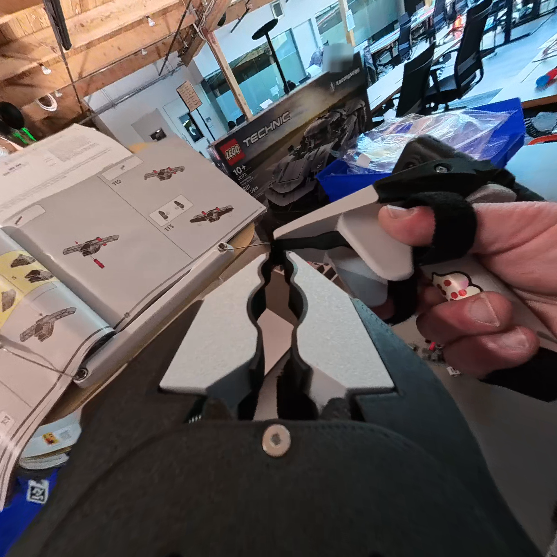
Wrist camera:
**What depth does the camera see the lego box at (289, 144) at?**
around 52.4 cm

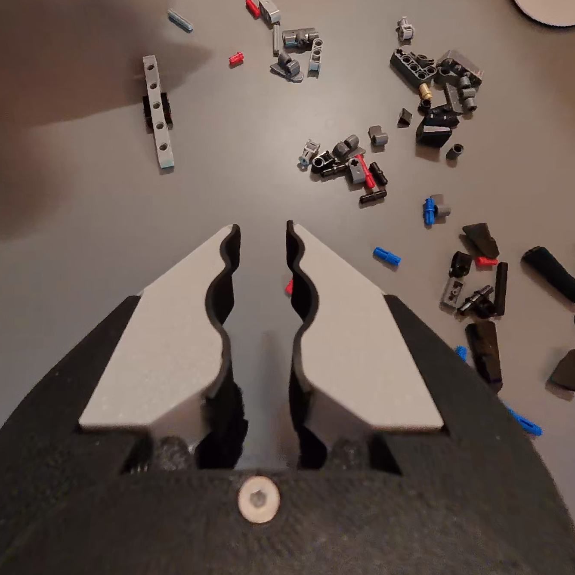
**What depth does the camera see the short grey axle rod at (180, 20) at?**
around 23.0 cm

